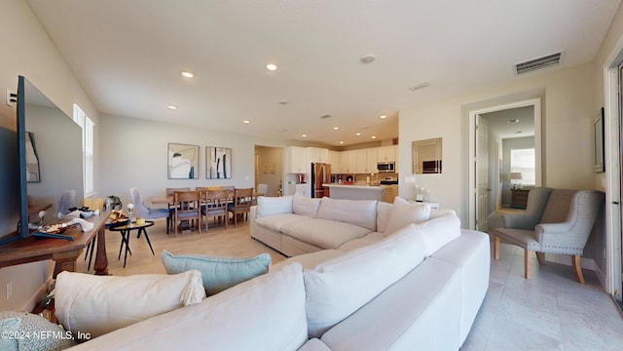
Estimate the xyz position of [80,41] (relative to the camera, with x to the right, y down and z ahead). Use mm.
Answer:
(-2363, -1368, 2279)

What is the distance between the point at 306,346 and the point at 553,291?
2.88 meters

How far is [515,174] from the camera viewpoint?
291 inches

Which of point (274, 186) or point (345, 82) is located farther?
point (274, 186)

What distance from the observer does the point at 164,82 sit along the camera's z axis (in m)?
3.25

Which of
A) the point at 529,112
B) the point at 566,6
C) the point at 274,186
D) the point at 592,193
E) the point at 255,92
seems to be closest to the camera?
the point at 566,6

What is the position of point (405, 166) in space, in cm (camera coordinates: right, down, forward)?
(188, -19, 447)

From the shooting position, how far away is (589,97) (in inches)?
107

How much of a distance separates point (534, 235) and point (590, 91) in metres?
1.90

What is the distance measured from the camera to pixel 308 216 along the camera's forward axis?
361 centimetres

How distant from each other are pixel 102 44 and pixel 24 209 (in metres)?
1.90

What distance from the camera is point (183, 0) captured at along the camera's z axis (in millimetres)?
1753

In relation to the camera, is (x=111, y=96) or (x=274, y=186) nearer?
(x=111, y=96)

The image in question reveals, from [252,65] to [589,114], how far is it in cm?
417

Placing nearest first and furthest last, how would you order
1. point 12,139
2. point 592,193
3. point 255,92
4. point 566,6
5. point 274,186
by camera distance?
point 12,139 < point 566,6 < point 592,193 < point 255,92 < point 274,186

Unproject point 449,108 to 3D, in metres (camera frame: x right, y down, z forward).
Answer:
(2.43, -1.18, 3.94)

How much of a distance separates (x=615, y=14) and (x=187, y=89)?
4.85m

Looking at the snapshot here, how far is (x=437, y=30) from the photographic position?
6.91 feet

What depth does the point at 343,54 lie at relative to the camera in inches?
98.6

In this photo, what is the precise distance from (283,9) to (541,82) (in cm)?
360

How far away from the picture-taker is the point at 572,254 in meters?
2.39

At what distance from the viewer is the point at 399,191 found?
15.1 feet

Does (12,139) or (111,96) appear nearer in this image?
(12,139)
